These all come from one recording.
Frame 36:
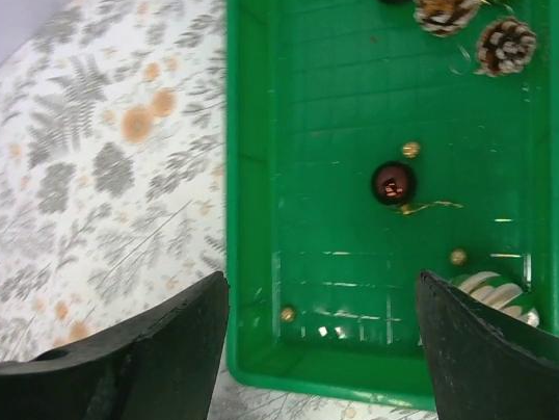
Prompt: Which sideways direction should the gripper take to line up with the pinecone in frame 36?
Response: Right.

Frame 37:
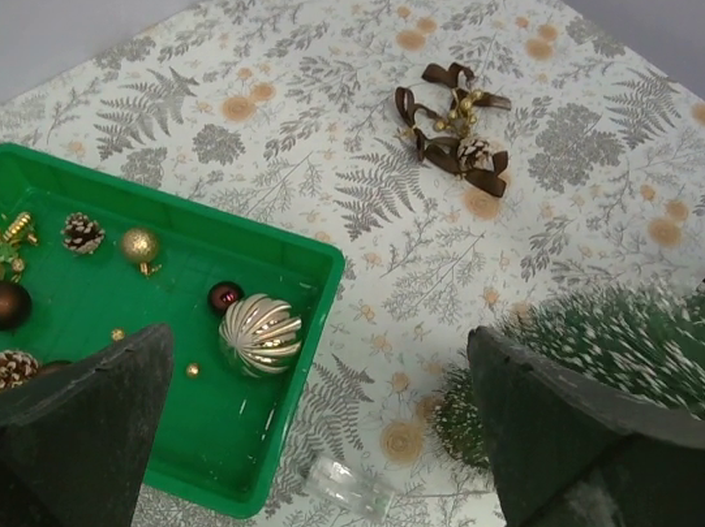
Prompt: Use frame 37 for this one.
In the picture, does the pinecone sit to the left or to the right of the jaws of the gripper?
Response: Left.

